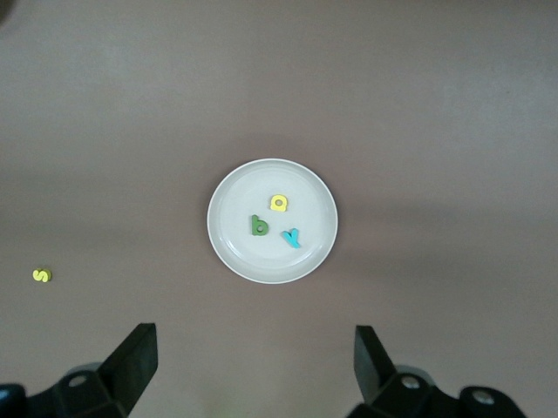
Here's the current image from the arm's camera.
Input: How much is the width of the beige plate at (x=261, y=266), in centimeters?
Output: About 19.9 cm.
Input: How much distance separates the camera from the beige plate at (x=261, y=266), in centimeters?
Output: About 54.7 cm.
